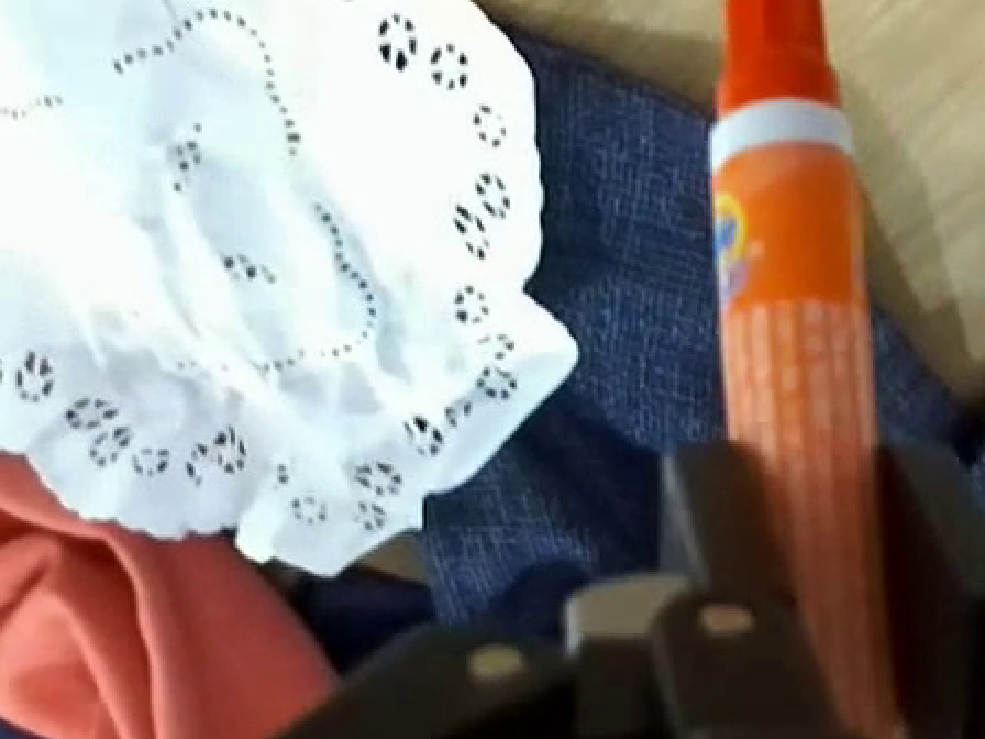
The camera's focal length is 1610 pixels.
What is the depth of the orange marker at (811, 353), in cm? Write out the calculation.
True span ≈ 1.6 cm
Opposite edges: (722, 361), (871, 349)
Span in the image = √((871 − 722)² + (361 − 349)²) = 149 px
Depth = focal length × true span ÷ span in the image = 1610 × 1.6 ÷ 149 = 17.3 cm
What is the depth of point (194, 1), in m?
0.411
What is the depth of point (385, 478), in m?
0.446
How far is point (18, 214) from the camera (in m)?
0.461
